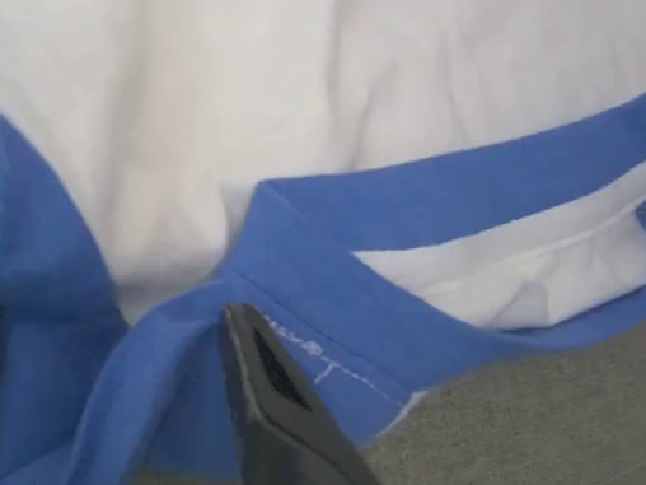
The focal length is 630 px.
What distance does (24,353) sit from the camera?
94 millimetres

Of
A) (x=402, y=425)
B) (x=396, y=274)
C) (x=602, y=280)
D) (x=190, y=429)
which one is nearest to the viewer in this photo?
(x=190, y=429)

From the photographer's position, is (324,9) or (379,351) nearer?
(379,351)

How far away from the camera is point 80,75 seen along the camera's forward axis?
110 mm

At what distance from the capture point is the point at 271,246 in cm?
12.3

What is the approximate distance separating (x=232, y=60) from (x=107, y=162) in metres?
0.050

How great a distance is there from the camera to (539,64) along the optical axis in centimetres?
21.9

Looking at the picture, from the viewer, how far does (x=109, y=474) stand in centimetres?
9.6

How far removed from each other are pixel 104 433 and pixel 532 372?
0.425 ft

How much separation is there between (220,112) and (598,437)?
0.464ft

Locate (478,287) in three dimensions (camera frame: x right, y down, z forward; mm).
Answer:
(33, 10, 159)

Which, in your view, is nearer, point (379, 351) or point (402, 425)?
point (379, 351)

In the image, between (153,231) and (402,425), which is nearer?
(153,231)

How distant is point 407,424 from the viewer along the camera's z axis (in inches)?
6.48

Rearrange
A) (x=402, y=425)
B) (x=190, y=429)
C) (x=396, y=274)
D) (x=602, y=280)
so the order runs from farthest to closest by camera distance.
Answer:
(x=602, y=280) → (x=402, y=425) → (x=396, y=274) → (x=190, y=429)

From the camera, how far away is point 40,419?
0.097 metres

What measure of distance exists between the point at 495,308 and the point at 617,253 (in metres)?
0.053

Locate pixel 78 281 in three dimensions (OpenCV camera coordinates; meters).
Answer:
(-0.038, 0.006, 0.094)

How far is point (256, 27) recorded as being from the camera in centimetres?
15.6

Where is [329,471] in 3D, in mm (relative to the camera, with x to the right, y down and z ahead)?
(0, 27, 77)

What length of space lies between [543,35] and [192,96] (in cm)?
13.6

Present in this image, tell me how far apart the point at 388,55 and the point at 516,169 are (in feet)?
0.143

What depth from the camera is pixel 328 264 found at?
0.124 m
